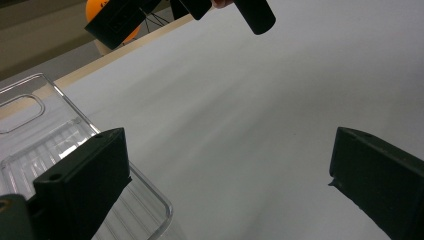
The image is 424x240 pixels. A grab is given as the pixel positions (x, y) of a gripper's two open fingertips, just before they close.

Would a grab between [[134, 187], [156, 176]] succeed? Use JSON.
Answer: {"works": true}

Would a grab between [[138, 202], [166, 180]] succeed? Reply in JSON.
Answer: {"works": true}

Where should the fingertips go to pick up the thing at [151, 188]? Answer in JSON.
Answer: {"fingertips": [[137, 198], [161, 178]]}

